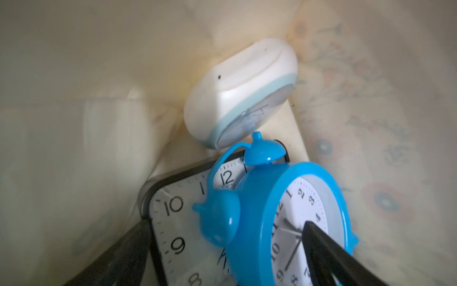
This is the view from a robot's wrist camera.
Need the vertical delta between the gripper's pointing axis and the rounded-square alarm clock @ (245, 88) in end-effector coordinates.
Answer: up by 73 mm
From this vantage point, how far off is the rounded-square alarm clock @ (245, 88)?
Answer: about 84 mm
Would the gripper still be short of the bright blue twin-bell clock @ (305, 186) after advancing 80 mm in the direction it points? Write 1 for yes and 0 for no.
Answer: 0
How far is the rounded-square alarm clock @ (245, 88) displaced sideways from the gripper fingers?
Answer: right by 9 mm
How far is the bright blue twin-bell clock @ (305, 186) laterally from where the fingertips are?
Answer: right by 67 mm
